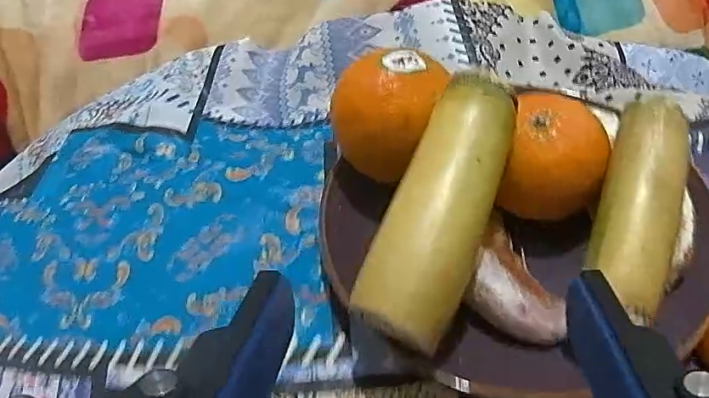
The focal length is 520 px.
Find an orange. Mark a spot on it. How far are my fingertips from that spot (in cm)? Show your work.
Where the fingertips would meet: at (431, 282), depth ≈ 13.1 cm
Orange: at (385, 95), depth ≈ 22.6 cm
Ahead = object depth - fingertip depth = 22.6 - 13.1 = 9.5 cm
Right of the fingertips ≈ -2.0 cm
Down from the fingertips ≈ -5.7 cm
Total distance = √(ahead² + right² + down²) = √(9.5² + (-2.0)² + (-5.7)²) = 11.3 cm
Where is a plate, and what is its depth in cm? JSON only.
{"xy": [484, 363], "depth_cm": 18.4}
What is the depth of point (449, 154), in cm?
19.4
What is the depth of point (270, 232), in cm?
24.1
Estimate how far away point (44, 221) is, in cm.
23.1
